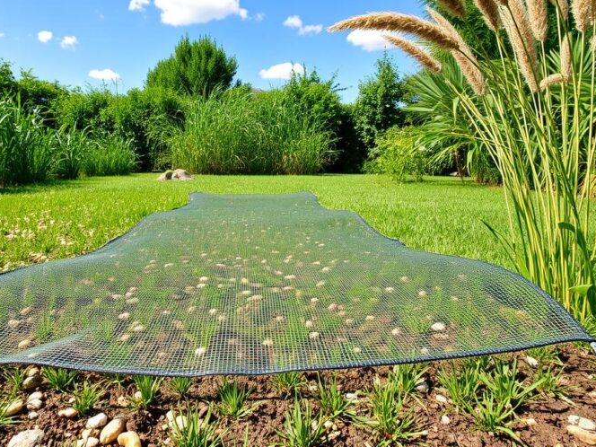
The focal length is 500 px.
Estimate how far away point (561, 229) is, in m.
1.115
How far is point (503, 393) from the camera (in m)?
0.915
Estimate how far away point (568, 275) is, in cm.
115.5
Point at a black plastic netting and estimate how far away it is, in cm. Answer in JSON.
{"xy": [239, 297], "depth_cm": 121.5}
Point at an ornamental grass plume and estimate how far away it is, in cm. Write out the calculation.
Location: (398, 26)
Opposite edges: (330, 26), (457, 41)
Apparent size = √((457 − 330)² + (41 − 26)²) = 128 px
Actual size ≈ 28.1 cm
Depth = focal length × actual size / apparent size = 500 × 28.1 / 128 = 109.8 cm
